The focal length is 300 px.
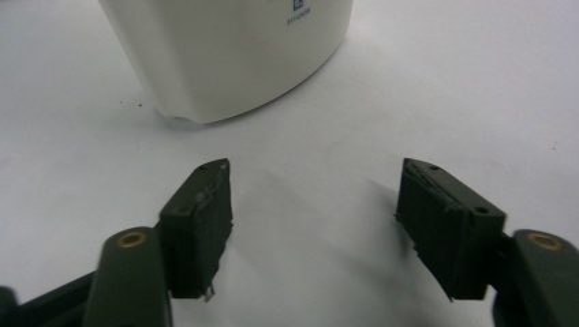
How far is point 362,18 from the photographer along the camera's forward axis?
0.16 metres

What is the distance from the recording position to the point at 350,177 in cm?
11.5

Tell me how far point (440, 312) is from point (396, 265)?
0.061ft

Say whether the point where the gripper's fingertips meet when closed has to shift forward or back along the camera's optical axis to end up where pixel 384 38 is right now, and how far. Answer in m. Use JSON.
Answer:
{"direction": "forward", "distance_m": 0.038}

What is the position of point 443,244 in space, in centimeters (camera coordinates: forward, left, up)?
(7.0, -3.7, -1.9)

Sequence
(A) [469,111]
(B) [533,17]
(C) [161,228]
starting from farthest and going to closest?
(B) [533,17] → (A) [469,111] → (C) [161,228]

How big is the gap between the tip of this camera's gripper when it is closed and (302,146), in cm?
1.7

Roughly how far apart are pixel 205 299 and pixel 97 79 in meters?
0.11

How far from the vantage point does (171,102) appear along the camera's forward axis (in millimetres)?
114

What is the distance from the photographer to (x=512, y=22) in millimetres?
154

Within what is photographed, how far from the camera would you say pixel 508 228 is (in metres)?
0.11

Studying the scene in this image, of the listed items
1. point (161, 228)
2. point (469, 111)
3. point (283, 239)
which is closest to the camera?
point (161, 228)

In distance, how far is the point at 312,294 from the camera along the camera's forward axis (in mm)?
96

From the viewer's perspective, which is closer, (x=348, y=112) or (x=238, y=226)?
(x=238, y=226)

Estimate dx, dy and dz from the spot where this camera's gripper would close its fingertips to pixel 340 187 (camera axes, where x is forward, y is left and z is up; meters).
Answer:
(0.001, -0.011, -0.003)

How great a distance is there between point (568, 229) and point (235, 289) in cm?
11.9

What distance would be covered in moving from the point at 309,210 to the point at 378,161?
0.04m

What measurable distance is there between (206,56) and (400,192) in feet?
0.25

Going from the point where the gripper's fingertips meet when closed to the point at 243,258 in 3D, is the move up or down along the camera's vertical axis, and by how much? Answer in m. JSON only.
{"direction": "down", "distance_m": 0.026}

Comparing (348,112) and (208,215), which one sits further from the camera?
(348,112)

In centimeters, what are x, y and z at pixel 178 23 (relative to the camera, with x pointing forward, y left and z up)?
(8.4, 3.2, 4.0)

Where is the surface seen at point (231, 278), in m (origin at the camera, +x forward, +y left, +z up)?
(0.099, 0.019, -0.039)

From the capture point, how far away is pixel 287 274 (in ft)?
0.33

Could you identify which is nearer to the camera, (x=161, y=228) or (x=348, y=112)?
(x=161, y=228)

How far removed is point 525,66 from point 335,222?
122 mm

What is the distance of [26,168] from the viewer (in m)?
0.12

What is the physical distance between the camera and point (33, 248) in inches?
4.08
